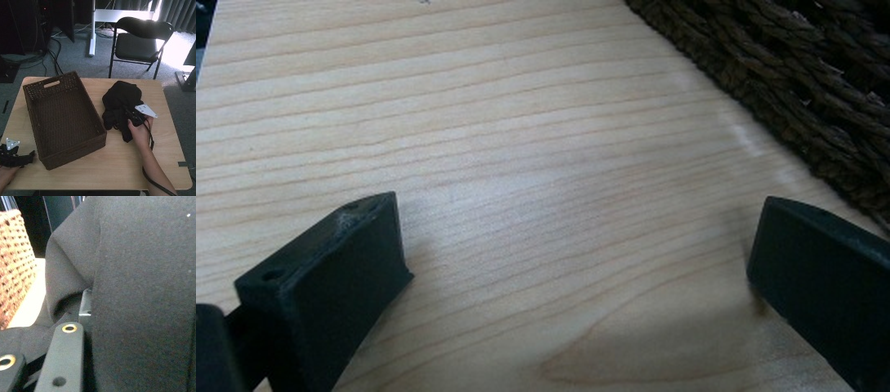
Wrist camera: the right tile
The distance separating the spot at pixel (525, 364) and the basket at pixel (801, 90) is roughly 158 millimeters.
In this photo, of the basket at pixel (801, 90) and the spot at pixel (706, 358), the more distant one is the basket at pixel (801, 90).
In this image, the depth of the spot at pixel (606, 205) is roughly 145 millimeters.
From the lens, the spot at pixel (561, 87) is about 170 millimeters away.
